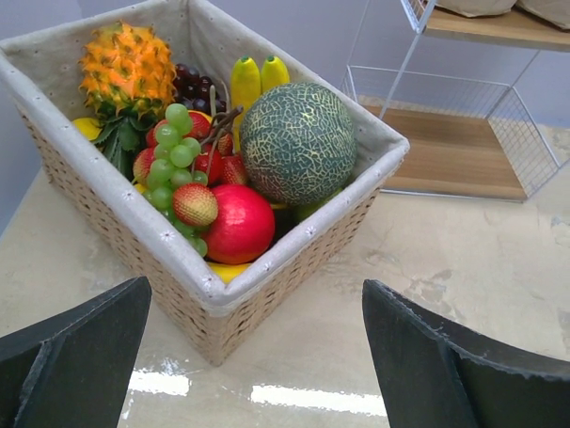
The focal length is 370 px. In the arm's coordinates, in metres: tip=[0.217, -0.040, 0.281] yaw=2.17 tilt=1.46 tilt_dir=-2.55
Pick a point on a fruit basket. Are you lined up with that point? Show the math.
Fruit basket: pixel (215, 312)
Spot straight below the gripper: (233, 406)
Error right in the image: about -0.019 m
Error up in the image: about 0.036 m
Image right, in the arm's axes = (cos(yaw), sin(yaw)) = (cos(2.17), sin(2.17)) = (-0.564, 0.826)
Image up, in the arm's axes = (-sin(yaw), cos(yaw)) = (-0.826, -0.564)
Move = error right * image right + error up * image up = -0.019 * (-0.564, 0.826) + 0.036 * (-0.826, -0.564) = (-0.019, -0.036) m
New position = tip + move = (0.217, -0.040) + (-0.019, -0.036) = (0.198, -0.076) m
Length of the move = sqrt((-0.019)^2 + (-0.036)^2) = 0.041 m
Lined up (within 0.02 m)? 0.041 >= 0.02, so no
